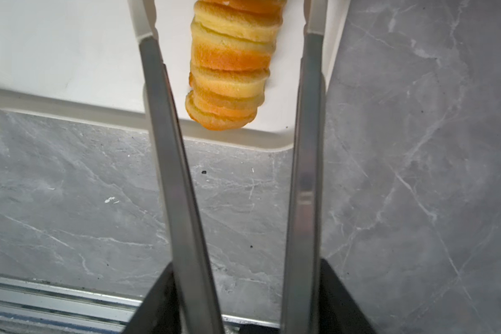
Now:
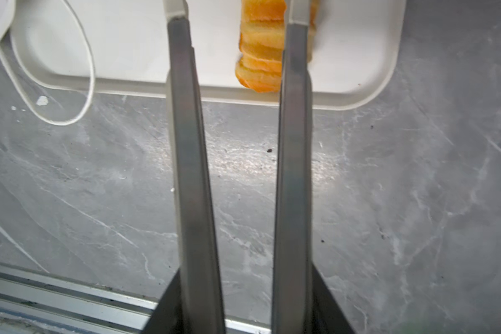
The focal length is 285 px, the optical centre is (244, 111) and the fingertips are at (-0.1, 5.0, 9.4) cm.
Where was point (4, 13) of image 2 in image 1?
out of view
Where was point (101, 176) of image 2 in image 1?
[27, 185]
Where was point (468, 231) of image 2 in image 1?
[371, 241]
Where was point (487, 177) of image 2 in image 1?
[391, 202]
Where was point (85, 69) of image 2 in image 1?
out of view
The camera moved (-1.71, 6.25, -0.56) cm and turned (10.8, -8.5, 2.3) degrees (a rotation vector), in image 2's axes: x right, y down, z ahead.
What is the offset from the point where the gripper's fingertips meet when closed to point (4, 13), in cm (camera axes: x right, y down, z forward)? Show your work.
In image 1: out of view, so can't triangulate
Estimated depth ≈ 22.2 cm
Right of the camera ≈ -18.9 cm
Down from the camera ≈ -7.3 cm
From the fingertips = (right, down, depth) - fingertips = (-18.9, -7.3, 22.2) - (-0.1, 5.0, 9.4) = (-18.8, -12.3, 12.8) cm
Between the fingers? no
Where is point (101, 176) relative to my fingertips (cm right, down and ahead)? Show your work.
In image 1: (27, 185)
Lens distortion: small
Corrected for the turn = (27, 185) rotated by (-10.8, 8.5, -2.3) degrees = (80, 244)
Shift in y = 244 - 176 = 68 px
Pixels from centre = 244 - 111 = 133 px
Depth = (focal length · move down - pixels from centre · move ahead) / shift = (285 · 6.25 - 133 · (-0.56)) / 68 = (1781.25 - (-74.48)) / 68 = 1855.73 / 68 = 27.3 cm
Right of the camera ≈ -13.9 cm
Down from the camera ≈ 5.8 cm
From the fingertips = (right, down, depth) - fingertips = (-13.9, 5.8, 27.3) - (-0.1, 5.0, 9.4) = (-13.8, 0.8, 17.9) cm
Between the fingers? no
